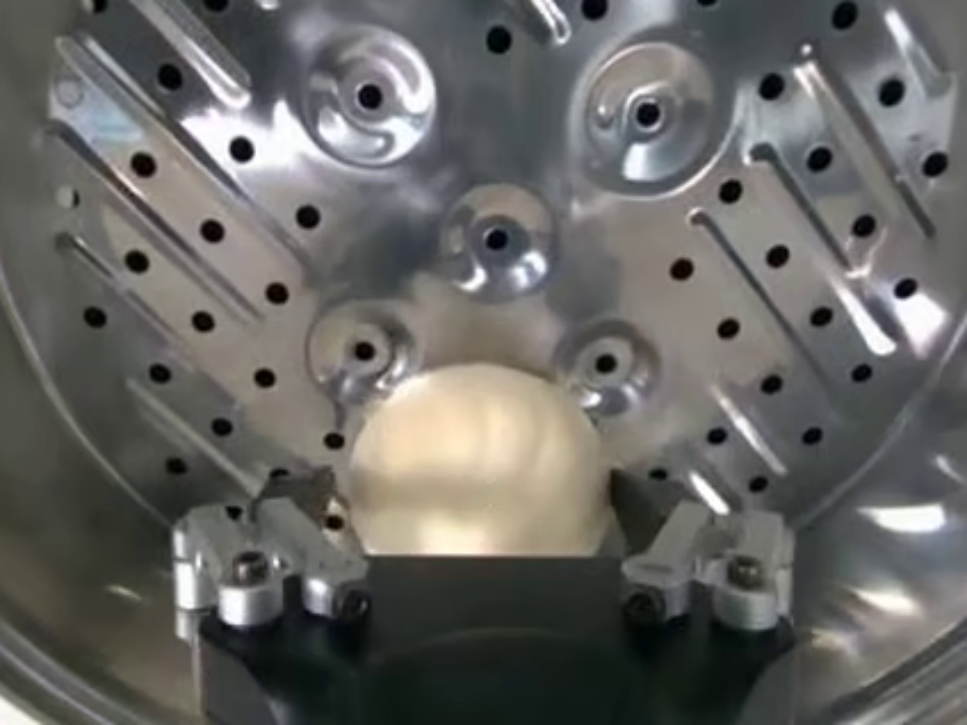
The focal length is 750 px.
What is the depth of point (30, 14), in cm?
18.2
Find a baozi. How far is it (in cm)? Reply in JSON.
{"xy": [468, 463], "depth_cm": 22.6}
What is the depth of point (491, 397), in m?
0.231
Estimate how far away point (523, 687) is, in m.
0.128
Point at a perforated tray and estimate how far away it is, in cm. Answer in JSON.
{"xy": [475, 137], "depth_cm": 19.7}
